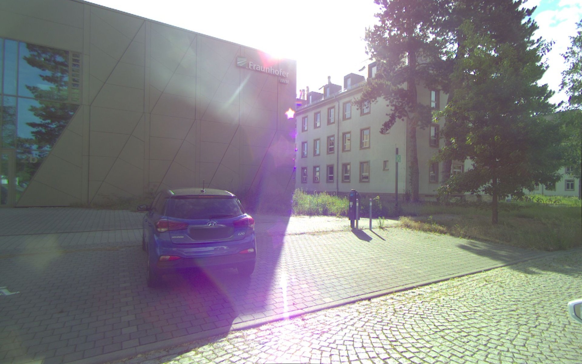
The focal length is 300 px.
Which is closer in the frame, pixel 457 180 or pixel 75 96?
pixel 457 180

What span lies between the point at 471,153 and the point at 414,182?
34.2ft

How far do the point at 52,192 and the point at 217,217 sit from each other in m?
14.1

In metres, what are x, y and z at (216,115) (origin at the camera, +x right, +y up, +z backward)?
(-4.74, 4.06, -18.41)

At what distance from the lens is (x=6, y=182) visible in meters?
13.5

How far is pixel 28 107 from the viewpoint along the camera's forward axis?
31.1 metres

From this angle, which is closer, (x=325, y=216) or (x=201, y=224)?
(x=201, y=224)

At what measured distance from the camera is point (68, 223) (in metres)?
9.40

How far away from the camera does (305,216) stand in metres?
13.6

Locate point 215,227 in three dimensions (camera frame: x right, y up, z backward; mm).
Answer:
(-1245, -659, -4747)

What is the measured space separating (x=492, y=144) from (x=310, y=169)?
29370 mm

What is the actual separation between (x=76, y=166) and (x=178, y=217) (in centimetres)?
1375

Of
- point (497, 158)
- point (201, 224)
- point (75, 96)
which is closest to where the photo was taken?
point (201, 224)

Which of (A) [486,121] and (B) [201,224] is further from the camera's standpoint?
(A) [486,121]

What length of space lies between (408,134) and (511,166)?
13.7m

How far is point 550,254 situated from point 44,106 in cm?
4035

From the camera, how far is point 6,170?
13481 mm

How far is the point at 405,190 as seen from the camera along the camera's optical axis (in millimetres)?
27479

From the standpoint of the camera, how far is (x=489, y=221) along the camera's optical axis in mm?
11921

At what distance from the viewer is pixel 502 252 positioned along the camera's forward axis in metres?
7.59

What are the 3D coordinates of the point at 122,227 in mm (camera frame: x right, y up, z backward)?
(-5318, -1291, -9284)

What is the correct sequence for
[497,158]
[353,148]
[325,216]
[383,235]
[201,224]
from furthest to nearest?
1. [353,148]
2. [325,216]
3. [497,158]
4. [383,235]
5. [201,224]

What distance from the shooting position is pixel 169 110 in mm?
17027
